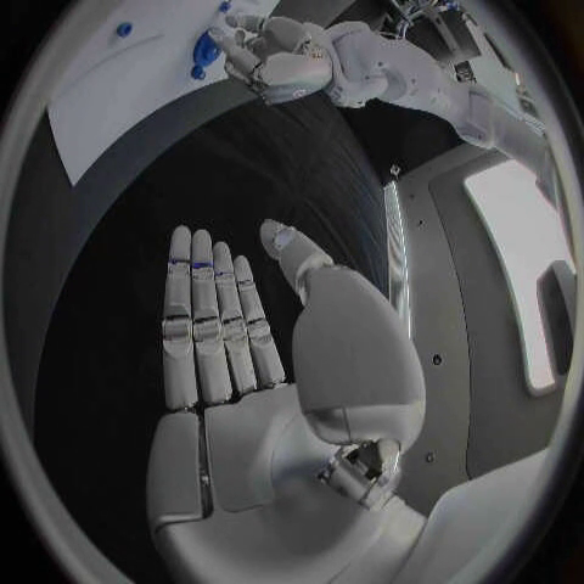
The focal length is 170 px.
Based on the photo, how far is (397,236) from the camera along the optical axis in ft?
4.922

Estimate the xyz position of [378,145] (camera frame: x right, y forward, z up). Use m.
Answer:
(1.121, 1.516, 1.426)

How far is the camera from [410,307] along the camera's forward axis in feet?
4.108

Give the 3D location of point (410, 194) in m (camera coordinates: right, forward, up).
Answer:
(1.498, 1.524, 0.944)

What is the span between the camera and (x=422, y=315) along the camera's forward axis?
113.9 cm

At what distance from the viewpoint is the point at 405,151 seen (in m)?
1.419

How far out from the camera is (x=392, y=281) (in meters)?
1.322

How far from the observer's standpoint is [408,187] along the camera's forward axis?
157.0 cm

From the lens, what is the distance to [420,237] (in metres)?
1.324

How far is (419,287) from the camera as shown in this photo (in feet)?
4.029

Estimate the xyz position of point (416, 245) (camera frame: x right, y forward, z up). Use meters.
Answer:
(1.320, 1.341, 0.376)

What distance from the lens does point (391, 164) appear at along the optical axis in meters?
1.643
